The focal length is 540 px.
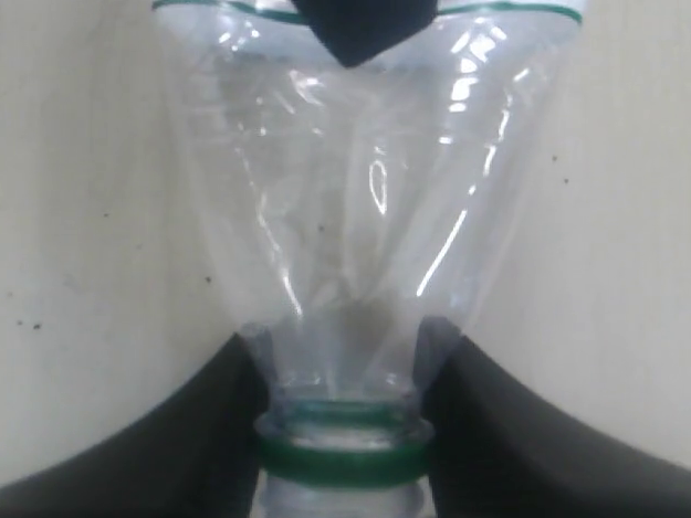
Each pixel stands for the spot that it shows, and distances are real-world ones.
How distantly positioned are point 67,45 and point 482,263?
4.21 inches

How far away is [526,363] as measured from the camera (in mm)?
129

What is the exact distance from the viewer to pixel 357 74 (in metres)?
0.13

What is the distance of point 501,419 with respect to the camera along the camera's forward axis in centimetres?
7.7

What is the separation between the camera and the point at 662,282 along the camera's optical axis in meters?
0.13

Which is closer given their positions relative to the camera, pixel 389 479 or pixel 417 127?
pixel 389 479

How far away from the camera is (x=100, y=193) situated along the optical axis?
0.12m

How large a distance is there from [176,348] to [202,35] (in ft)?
0.24

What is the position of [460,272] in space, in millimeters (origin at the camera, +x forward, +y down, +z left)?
(128, 3, -27)

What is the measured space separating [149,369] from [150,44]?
74 mm

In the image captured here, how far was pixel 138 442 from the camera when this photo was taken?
73 millimetres

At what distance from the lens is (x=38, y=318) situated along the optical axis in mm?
123

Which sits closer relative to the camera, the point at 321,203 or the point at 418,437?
the point at 418,437

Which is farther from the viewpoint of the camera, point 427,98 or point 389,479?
point 427,98

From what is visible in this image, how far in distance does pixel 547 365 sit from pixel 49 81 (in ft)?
0.43

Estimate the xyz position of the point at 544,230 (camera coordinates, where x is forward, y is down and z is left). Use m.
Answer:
(0.128, -0.007, -0.046)

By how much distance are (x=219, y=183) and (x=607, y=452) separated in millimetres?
94

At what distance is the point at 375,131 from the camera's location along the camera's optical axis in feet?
0.42

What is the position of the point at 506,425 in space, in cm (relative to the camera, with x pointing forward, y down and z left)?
(7.5, 2.2, -2.2)

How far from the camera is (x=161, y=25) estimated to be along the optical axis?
12.3cm

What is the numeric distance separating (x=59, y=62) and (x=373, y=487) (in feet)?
0.37
